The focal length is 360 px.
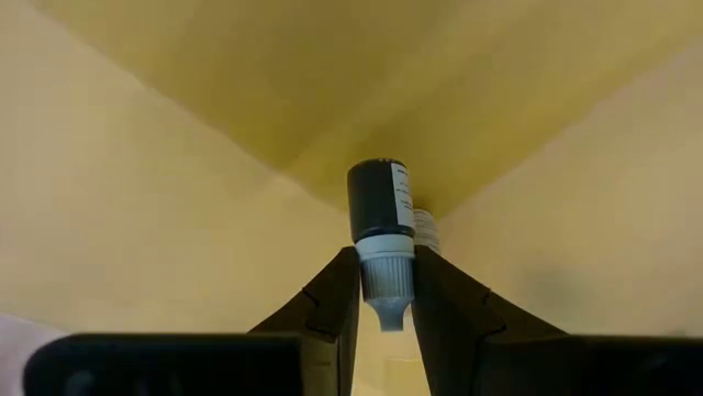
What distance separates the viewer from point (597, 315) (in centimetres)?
19.5

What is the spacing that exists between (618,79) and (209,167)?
0.136 m

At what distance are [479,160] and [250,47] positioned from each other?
0.083 metres

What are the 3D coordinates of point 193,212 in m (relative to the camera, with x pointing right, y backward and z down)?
(-0.061, -0.135, 0.004)

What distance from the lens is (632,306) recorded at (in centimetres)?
19.1

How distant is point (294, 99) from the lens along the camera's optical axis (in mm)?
109

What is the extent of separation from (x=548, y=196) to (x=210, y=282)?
0.486ft

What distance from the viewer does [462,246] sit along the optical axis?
0.507 ft

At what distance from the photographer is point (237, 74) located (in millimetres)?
103

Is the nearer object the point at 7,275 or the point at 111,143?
the point at 111,143

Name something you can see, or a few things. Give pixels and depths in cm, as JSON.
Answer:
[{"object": "dark food-coloring bottle", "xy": [380, 209], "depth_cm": 9.9}]

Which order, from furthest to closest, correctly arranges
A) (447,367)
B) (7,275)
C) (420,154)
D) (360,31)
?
1. (7,275)
2. (420,154)
3. (360,31)
4. (447,367)

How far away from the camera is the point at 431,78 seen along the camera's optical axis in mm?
107

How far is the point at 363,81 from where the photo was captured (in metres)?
0.106

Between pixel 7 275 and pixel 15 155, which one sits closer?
pixel 15 155

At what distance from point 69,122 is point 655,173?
205 millimetres

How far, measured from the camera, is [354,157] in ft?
0.402

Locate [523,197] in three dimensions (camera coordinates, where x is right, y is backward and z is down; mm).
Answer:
(66, -138, -2)
